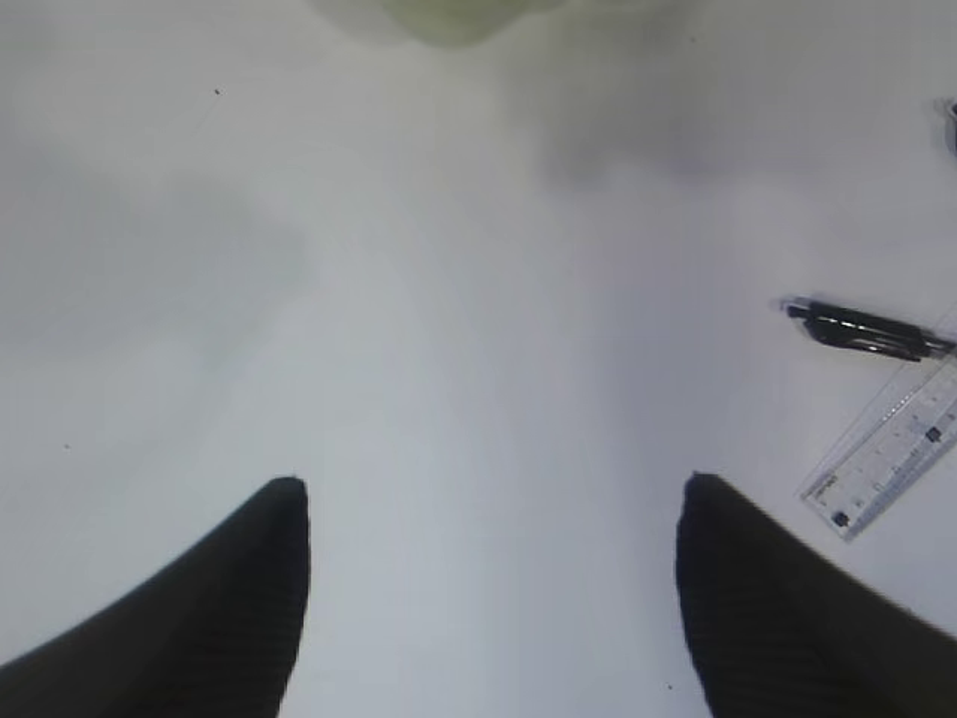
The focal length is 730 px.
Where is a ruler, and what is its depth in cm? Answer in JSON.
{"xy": [885, 462], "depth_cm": 30.5}
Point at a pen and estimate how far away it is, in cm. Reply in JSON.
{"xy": [832, 325], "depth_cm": 29.8}
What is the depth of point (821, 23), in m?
0.30
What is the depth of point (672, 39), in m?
0.30
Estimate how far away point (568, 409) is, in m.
0.30
